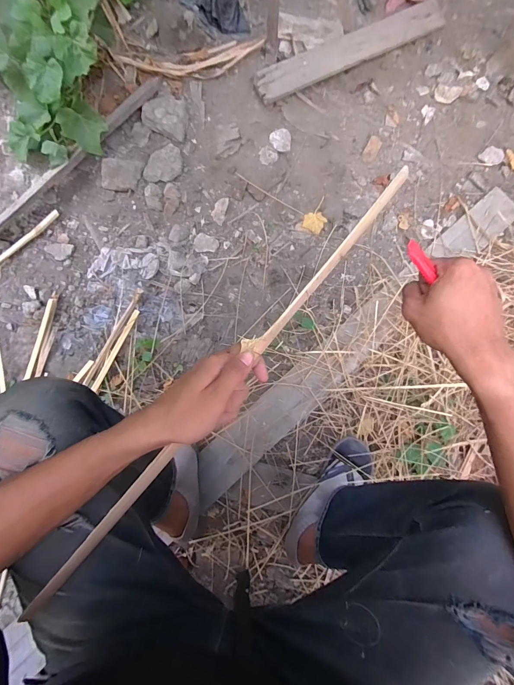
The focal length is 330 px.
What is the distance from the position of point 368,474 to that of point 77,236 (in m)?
0.981

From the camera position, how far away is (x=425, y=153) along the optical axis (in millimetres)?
945

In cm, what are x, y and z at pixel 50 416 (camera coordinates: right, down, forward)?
(-21.8, 7.8, 34.9)

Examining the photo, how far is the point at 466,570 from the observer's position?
31.5 centimetres

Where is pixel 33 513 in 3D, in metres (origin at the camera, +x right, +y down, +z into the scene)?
(-0.196, 0.150, 0.289)

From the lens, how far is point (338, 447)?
30.41 inches

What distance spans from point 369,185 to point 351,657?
994 mm

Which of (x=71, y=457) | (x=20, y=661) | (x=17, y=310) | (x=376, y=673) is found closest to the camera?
(x=71, y=457)

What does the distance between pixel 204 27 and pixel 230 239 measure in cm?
62.1

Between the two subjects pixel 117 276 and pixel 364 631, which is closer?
pixel 364 631

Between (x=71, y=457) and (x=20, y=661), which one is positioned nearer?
(x=71, y=457)

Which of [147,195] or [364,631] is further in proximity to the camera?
[147,195]

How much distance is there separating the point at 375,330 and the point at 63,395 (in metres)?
0.711

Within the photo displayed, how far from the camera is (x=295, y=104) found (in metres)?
0.944

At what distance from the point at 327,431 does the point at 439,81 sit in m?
1.043

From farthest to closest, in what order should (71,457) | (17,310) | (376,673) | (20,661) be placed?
(17,310)
(20,661)
(376,673)
(71,457)

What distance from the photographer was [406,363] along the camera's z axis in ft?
2.712

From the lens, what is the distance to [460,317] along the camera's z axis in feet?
1.015

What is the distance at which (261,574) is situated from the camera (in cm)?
72.8

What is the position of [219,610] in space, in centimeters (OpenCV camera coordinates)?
(-5.2, 37.0, 45.3)

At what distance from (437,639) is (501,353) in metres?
0.284

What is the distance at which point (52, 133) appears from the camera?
84.3 cm

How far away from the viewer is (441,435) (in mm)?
776
